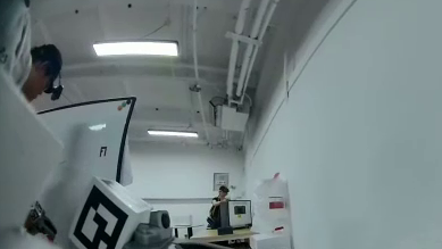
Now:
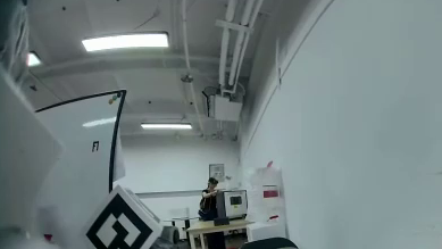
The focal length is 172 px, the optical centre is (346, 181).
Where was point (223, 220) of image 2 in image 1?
[227, 229]
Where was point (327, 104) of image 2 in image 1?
[336, 118]
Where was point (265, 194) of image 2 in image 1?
[271, 206]
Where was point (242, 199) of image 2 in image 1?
[246, 209]
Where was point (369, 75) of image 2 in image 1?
[379, 92]
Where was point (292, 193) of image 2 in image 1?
[298, 205]
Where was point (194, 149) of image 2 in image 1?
[200, 157]
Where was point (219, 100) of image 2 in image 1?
[226, 110]
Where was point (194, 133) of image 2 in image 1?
[200, 142]
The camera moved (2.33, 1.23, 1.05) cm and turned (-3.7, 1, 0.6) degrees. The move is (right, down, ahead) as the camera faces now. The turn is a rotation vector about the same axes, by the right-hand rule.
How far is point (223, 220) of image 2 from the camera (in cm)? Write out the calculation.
Same point in image 1: (227, 229)
Lens distortion: too large to triangulate
Depth by eye ~ 187.4 cm
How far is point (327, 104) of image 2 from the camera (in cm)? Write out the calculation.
Same point in image 1: (336, 118)
Lens distortion: too large to triangulate
Depth by eye ~ 78.1 cm
